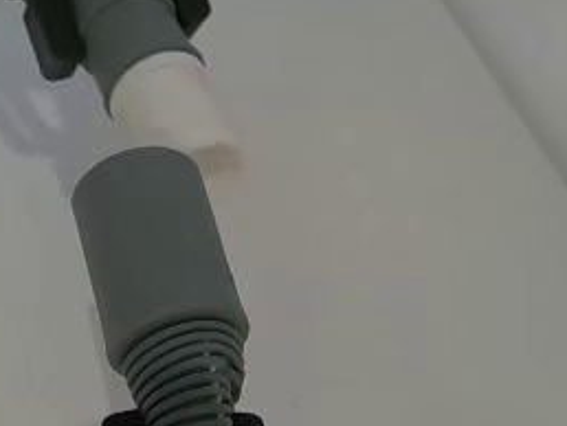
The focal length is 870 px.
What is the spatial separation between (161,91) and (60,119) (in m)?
0.151

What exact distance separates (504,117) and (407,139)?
0.213 feet

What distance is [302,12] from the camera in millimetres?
459

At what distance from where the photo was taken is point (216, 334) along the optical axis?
16.0cm

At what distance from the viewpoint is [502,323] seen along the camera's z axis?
1.222 feet

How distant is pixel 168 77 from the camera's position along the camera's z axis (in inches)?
7.52

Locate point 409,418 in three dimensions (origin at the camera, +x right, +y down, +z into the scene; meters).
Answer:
(0.047, 0.078, 0.330)

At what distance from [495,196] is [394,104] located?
65 millimetres

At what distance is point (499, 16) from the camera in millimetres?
524

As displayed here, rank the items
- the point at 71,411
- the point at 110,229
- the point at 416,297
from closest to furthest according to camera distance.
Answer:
the point at 110,229
the point at 71,411
the point at 416,297

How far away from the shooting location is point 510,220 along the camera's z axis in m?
0.410

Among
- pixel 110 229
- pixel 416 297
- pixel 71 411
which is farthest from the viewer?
pixel 416 297

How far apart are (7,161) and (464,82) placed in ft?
0.823

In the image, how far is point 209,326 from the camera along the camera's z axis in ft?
0.526

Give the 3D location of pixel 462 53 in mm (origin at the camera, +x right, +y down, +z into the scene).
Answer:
(91, -81, 485)

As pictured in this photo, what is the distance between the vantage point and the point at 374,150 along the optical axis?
0.407 m

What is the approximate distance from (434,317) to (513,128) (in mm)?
133

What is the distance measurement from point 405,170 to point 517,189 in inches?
2.25

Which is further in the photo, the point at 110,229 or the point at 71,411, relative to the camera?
the point at 71,411

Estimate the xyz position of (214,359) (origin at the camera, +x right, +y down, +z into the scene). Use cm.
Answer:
(-1.3, 2.7, 15.8)

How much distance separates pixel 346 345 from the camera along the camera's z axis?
340mm

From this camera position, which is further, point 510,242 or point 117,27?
point 510,242
